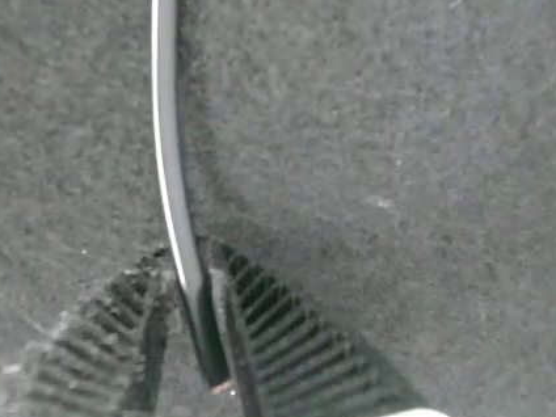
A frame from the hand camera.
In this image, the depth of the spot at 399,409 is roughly 8.7 cm.
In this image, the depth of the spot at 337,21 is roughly 10.2 cm.
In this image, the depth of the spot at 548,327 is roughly 13.4 cm.
